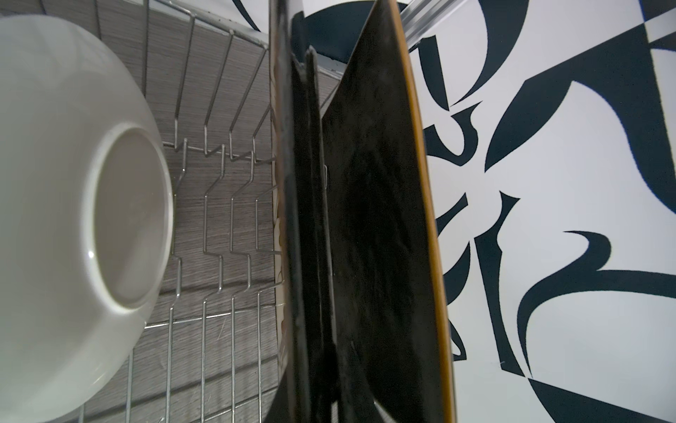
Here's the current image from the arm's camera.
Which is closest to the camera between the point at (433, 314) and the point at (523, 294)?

the point at (433, 314)

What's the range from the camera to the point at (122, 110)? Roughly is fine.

13 cm

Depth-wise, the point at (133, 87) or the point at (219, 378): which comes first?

the point at (133, 87)

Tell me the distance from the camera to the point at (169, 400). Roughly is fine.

21 cm

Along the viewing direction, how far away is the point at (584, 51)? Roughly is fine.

23 cm

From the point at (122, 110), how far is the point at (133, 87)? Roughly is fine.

3 cm

